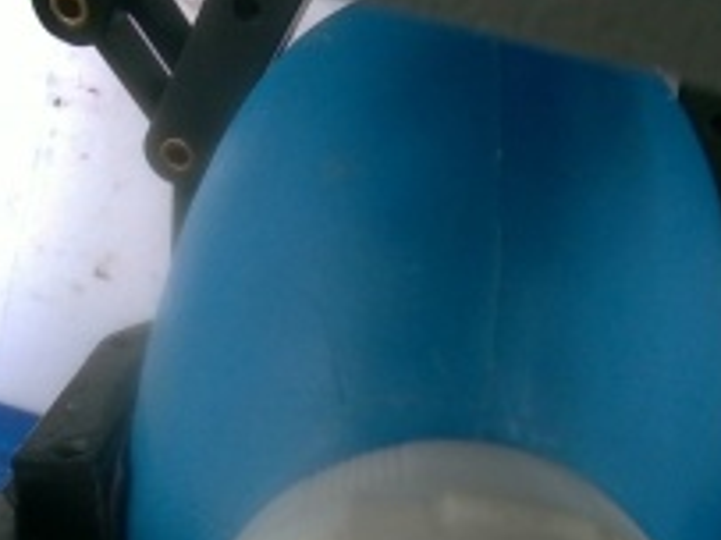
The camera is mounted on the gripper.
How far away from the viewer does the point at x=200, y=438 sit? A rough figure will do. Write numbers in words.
Seventy-three millimetres.
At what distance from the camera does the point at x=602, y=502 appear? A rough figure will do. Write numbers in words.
Sixty-two millimetres.
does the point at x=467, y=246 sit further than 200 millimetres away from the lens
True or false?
False.
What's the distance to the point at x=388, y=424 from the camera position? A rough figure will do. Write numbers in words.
Sixty-seven millimetres.
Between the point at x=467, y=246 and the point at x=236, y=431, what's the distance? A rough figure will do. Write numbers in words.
Twenty-eight millimetres.
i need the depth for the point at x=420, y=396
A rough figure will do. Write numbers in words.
Sixty-eight millimetres.
